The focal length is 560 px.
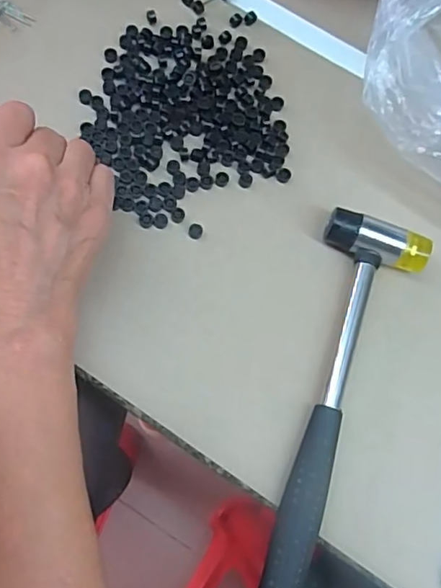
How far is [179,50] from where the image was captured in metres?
0.387

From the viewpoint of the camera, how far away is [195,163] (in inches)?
14.55

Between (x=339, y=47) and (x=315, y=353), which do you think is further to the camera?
(x=339, y=47)

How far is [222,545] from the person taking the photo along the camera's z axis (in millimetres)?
858

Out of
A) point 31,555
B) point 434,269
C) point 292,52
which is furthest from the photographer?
point 292,52

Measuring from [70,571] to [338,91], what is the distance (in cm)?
34.2

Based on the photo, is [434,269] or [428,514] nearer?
[428,514]

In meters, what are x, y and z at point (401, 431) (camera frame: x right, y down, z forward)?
(0.107, 0.082, 0.348)

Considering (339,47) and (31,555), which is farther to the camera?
(339,47)

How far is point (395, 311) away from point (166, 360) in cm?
14.8

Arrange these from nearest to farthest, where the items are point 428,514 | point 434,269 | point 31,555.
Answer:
point 31,555, point 428,514, point 434,269

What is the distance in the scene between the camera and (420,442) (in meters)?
0.346

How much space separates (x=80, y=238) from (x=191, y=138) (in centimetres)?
12.9

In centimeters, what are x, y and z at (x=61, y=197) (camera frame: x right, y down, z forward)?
(-7.8, -4.7, 26.8)

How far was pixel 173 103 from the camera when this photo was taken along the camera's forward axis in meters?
0.376

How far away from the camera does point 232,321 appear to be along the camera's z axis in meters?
0.348

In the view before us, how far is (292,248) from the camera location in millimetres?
366

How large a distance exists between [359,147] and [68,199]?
217mm

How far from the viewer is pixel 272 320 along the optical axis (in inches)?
13.86

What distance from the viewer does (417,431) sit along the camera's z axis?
348mm

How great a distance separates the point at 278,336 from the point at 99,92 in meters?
0.202

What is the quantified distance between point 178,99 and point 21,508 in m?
0.267

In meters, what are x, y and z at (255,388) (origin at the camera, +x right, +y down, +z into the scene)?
(0.020, 0.056, 0.339)
